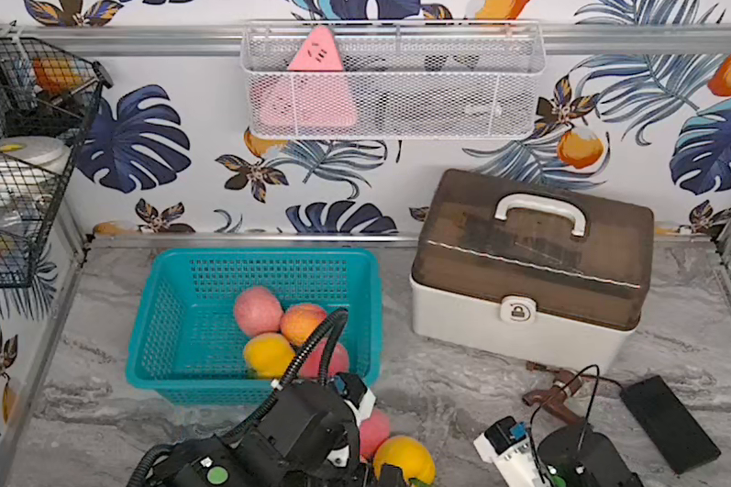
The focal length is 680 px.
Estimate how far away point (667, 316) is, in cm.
114.2
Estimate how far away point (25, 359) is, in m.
1.12
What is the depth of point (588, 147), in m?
1.13
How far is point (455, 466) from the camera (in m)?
0.96
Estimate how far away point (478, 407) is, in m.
1.03
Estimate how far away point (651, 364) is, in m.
1.08
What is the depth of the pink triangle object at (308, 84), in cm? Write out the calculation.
Actual size ≈ 11.4 cm
Edges: (308, 39), (308, 128)
Size in the image = 128 − 39 = 89 px
Distance = focal length × actual size ÷ size in the image = 680 × 11.4 ÷ 89 = 87.1 cm
